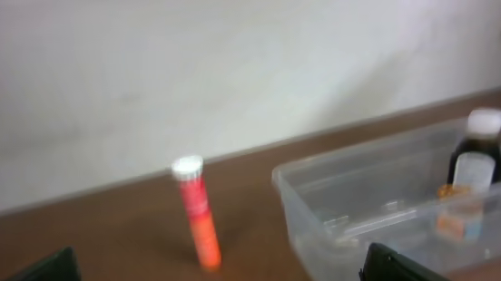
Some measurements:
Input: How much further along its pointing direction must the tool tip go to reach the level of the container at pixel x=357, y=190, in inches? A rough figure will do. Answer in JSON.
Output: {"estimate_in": 10}
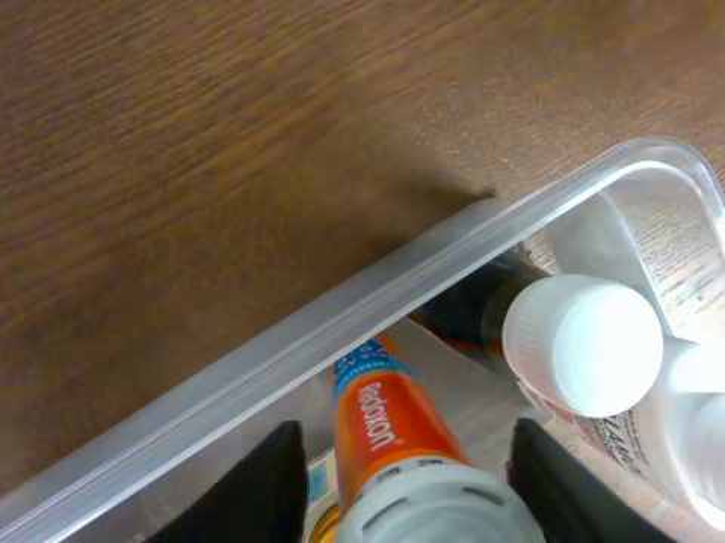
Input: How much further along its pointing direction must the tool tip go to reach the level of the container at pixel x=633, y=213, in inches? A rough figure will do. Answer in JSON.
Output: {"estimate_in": 3}
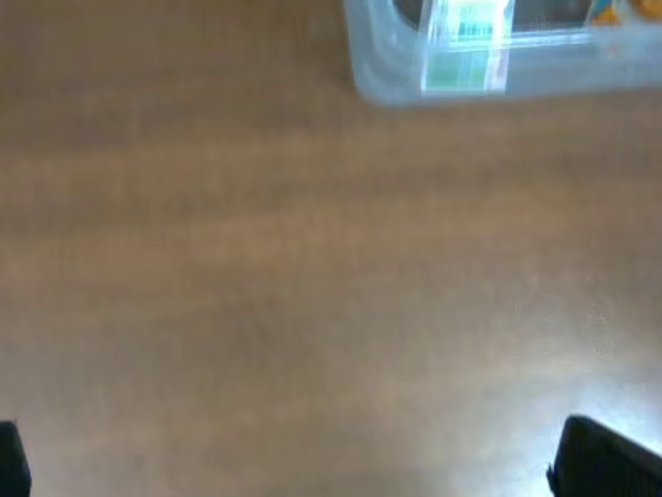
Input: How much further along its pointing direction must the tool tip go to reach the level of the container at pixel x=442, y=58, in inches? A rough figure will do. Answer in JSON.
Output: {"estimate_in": 8}
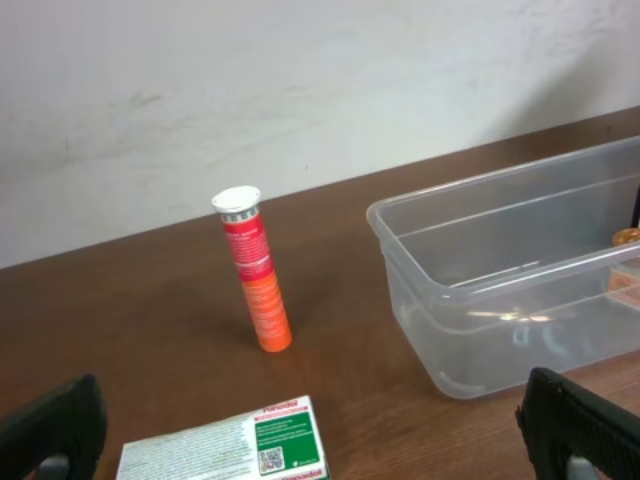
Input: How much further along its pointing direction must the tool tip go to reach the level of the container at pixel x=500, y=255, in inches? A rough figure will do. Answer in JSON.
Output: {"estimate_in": 11}
